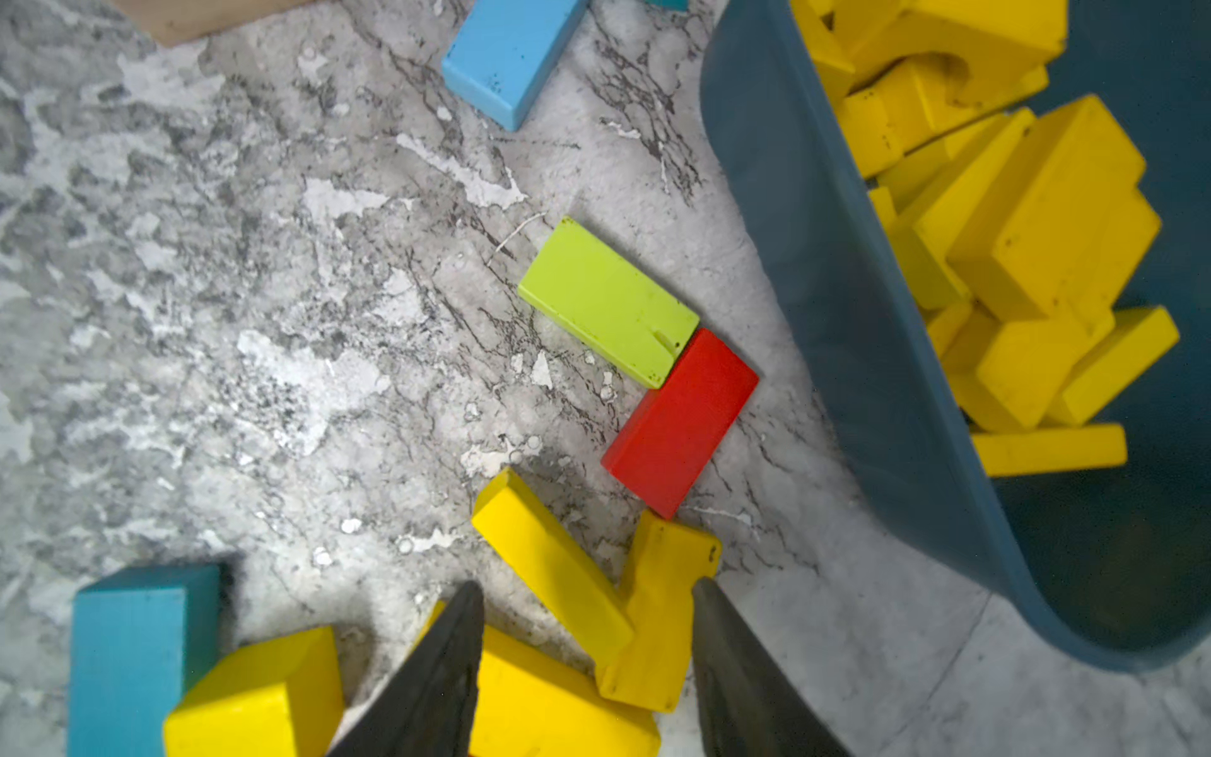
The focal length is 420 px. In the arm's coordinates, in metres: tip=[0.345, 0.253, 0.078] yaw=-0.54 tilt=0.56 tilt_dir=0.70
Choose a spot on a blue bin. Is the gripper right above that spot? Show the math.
Blue bin: at (819, 294)
Where the gripper would land: (564, 542)
Gap right in the image ≈ 0.082 m
Gap up in the image ≈ 0.077 m
Image right, in the arm's axes = (cos(yaw), sin(yaw)) = (cos(-0.54), sin(-0.54)) = (0.858, -0.514)
Image up, in the arm's axes = (-sin(yaw), cos(yaw)) = (0.514, 0.858)
Move = gap right × image right + gap up × image up = 0.082 × (0.858, -0.514) + 0.077 × (0.514, 0.858) = (0.110, 0.024) m
Target = tip + move = (0.345, 0.253) + (0.110, 0.024) = (0.455, 0.277) m
Length of the move = √(0.110² + 0.024²) = 0.113 m
Lined up (within 0.02 m)? 0.113 ≥ 0.02, so no
